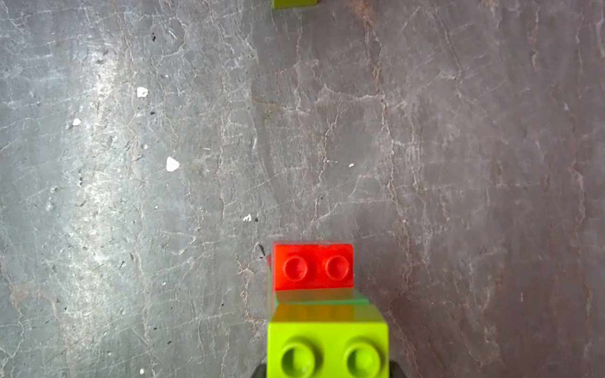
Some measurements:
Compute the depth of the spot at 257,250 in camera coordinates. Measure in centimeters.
21.6 centimeters.

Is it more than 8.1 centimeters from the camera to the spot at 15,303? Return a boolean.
true

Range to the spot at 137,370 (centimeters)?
I'd say 20.6 centimeters.

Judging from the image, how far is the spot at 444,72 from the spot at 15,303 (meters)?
That's roughly 0.322 meters.

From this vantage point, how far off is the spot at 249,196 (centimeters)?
About 21.8 centimeters from the camera.

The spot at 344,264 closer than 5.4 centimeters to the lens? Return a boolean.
false

